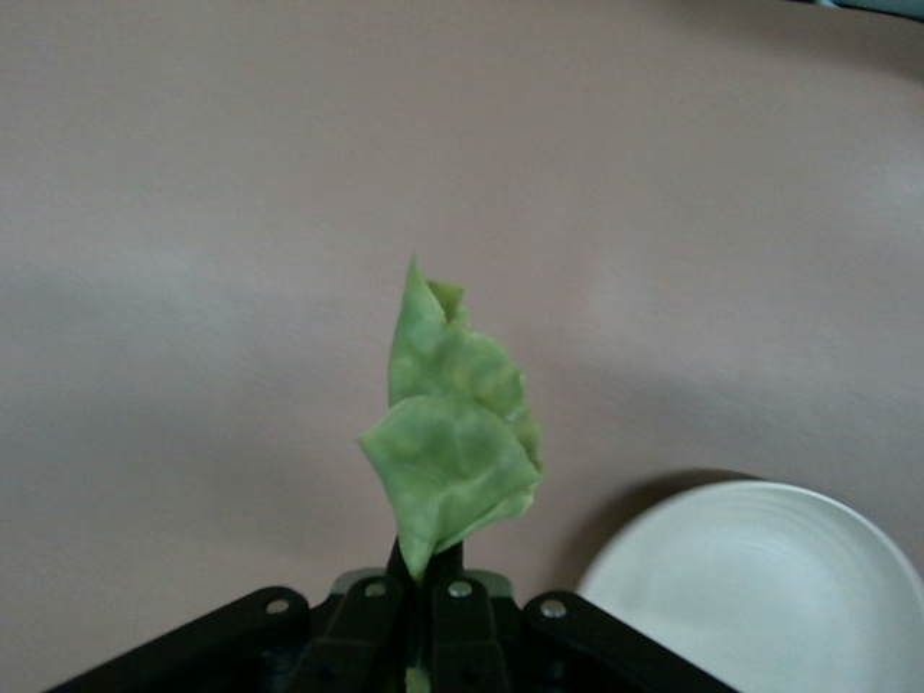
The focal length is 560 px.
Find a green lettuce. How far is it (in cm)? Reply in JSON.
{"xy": [454, 448], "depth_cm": 13.4}
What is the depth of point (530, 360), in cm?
32.1
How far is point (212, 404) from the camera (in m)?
0.321
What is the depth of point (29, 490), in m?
0.322
